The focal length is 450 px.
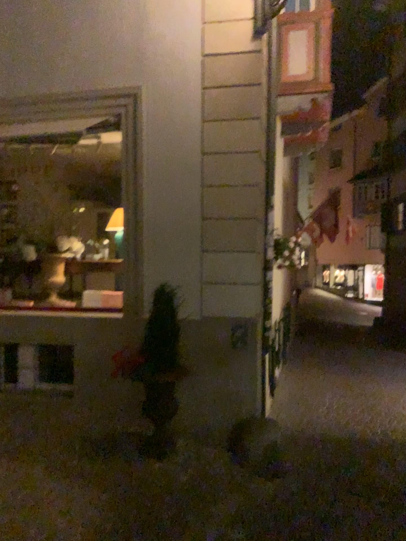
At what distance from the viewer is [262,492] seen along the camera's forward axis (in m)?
3.67

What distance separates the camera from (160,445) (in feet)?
13.3

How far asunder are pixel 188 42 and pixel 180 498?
4067 mm

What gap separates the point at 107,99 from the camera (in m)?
4.60

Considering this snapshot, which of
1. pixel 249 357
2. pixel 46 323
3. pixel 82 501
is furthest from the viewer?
pixel 46 323

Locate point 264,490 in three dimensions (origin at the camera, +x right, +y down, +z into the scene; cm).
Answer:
(51, 184, 370)

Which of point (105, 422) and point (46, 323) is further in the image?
point (46, 323)

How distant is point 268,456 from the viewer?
4090 millimetres

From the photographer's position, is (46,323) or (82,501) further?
(46,323)

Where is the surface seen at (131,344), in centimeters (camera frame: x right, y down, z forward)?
(-72, 81, 462)

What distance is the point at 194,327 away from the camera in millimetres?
4426

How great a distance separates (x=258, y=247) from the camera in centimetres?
445

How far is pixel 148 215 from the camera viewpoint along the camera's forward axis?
14.9 feet

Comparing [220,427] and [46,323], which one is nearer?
[220,427]

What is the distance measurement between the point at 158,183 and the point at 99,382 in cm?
211

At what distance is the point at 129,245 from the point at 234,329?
1.35 meters

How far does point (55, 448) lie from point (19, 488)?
658 millimetres

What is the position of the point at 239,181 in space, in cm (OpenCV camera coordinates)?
(35, -80, 437)

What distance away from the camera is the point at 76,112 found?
4652 mm

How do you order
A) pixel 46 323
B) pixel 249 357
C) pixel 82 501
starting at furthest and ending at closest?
pixel 46 323
pixel 249 357
pixel 82 501

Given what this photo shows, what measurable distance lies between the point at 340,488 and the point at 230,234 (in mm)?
2408

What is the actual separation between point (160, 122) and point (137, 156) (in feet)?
1.33

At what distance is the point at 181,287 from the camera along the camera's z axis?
448 cm
